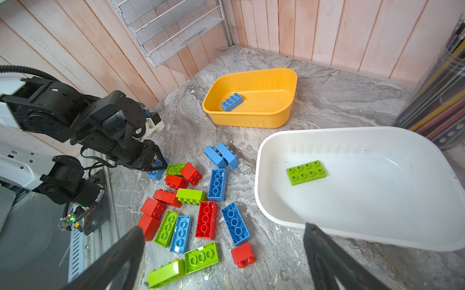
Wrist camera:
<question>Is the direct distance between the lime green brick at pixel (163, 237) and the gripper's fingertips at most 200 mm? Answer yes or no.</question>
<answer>No</answer>
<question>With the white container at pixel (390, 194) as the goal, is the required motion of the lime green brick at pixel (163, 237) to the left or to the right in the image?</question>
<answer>Right</answer>
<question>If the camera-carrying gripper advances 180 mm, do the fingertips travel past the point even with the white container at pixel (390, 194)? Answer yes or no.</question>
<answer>Yes</answer>
